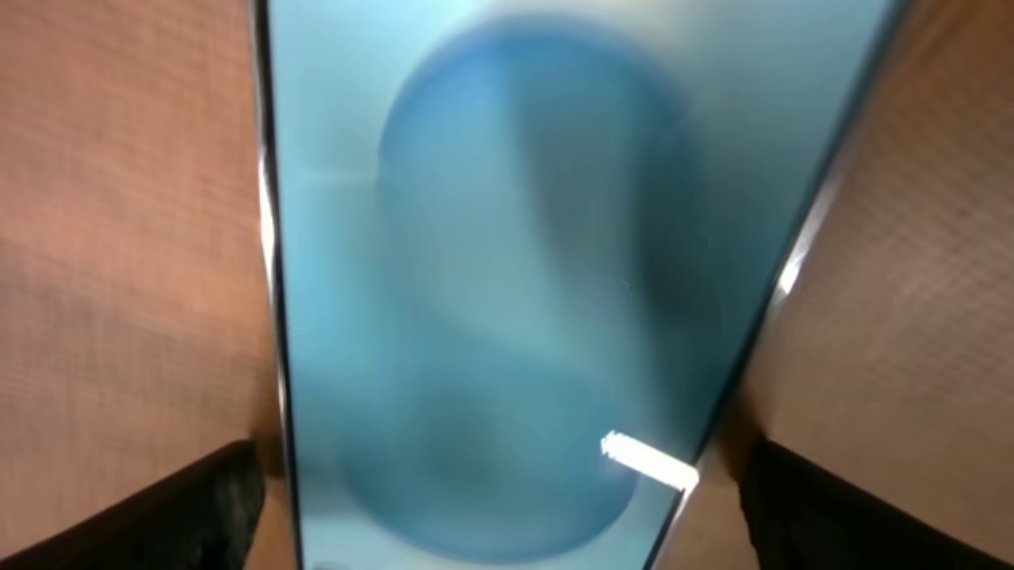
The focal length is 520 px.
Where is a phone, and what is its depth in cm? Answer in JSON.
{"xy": [547, 160], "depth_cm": 6.9}
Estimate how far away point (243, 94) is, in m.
0.068
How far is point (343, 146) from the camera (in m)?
0.069
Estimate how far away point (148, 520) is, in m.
0.065
